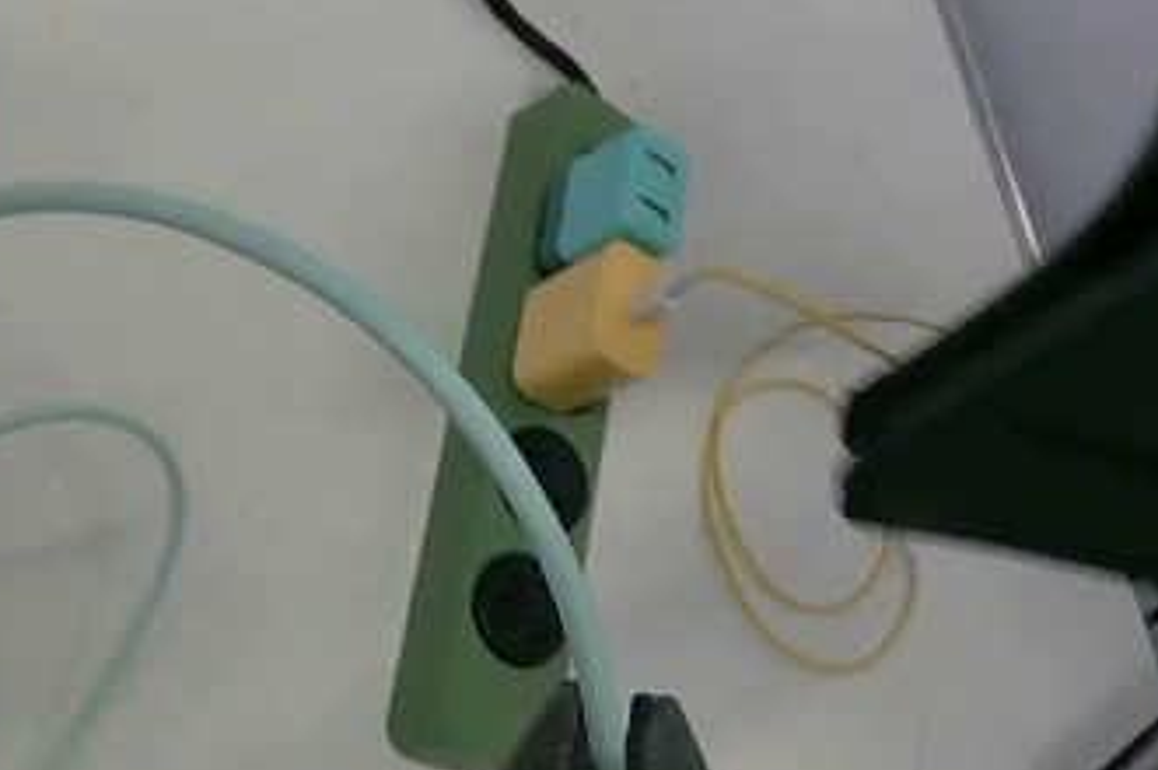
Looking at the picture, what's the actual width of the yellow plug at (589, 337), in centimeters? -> 4.8 cm
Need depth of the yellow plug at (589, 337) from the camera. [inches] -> 16.5 in
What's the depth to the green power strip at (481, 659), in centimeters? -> 41.6 cm
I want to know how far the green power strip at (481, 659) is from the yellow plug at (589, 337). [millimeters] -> 103 mm
